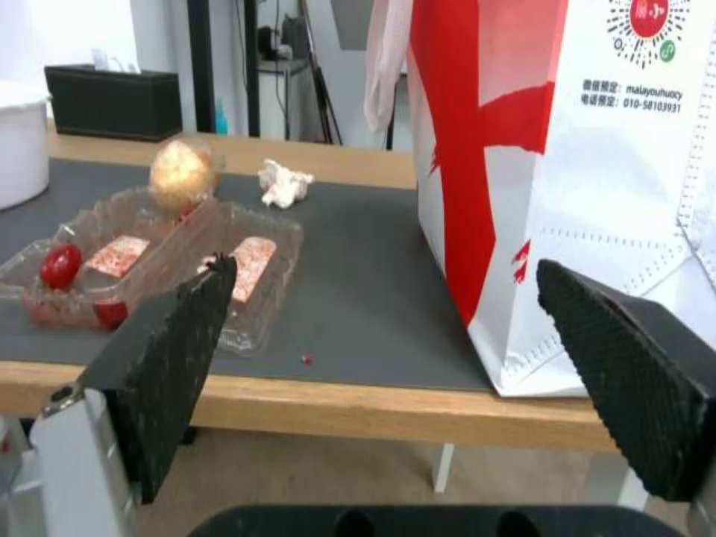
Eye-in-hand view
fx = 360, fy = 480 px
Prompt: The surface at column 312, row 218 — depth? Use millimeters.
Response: Maybe 496 mm.

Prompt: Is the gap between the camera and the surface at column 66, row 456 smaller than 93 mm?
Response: yes

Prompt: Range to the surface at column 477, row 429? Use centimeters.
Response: 25.2 cm from the camera.

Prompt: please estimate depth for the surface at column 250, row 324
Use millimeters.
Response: Somewhere near 307 mm.

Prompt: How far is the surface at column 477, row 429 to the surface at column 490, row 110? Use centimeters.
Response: Around 16.1 cm.

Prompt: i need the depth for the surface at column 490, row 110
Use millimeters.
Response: Looks like 229 mm.

